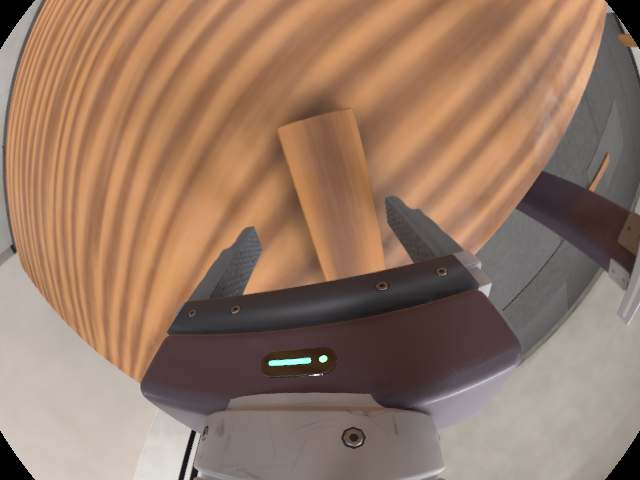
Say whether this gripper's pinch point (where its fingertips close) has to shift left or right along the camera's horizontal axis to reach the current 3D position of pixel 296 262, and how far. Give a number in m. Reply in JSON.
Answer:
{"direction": "left", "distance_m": 0.027}

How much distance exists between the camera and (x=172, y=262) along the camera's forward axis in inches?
9.83

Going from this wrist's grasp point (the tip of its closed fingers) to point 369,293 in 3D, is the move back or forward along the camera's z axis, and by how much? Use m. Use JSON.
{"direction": "back", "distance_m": 0.119}

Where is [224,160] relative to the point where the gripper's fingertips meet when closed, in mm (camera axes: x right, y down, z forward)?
(-93, -64, 10)

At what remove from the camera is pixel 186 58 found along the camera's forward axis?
0.143 metres

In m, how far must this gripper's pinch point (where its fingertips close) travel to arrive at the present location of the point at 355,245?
0.038

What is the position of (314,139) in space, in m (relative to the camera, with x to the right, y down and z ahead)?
(-0.004, -0.075, 0.157)

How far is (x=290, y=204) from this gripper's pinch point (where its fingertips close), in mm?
48

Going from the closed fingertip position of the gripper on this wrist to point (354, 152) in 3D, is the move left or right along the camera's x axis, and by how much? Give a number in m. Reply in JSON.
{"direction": "right", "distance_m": 0.026}

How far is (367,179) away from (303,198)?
0.175 feet

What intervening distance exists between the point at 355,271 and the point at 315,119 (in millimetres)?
138

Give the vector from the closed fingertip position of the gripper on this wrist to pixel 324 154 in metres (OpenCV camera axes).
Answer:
(0.003, -0.052, -0.023)

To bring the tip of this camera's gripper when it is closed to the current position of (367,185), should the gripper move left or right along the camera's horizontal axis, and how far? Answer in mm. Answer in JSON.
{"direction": "right", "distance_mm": 37}

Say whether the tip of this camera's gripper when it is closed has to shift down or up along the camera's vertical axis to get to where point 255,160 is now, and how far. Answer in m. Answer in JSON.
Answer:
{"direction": "up", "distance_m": 0.062}

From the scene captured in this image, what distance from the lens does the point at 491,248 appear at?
3.662ft

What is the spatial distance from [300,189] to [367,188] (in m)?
0.054

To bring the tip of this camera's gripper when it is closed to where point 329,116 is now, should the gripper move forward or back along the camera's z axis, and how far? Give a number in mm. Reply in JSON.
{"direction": "back", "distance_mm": 36}

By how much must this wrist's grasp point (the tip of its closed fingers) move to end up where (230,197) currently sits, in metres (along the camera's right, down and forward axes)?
(-0.091, -0.030, 0.027)

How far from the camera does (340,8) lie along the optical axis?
0.416 ft

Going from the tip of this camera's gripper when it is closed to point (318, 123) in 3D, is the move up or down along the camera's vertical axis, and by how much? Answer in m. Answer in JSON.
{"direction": "up", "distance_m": 0.073}
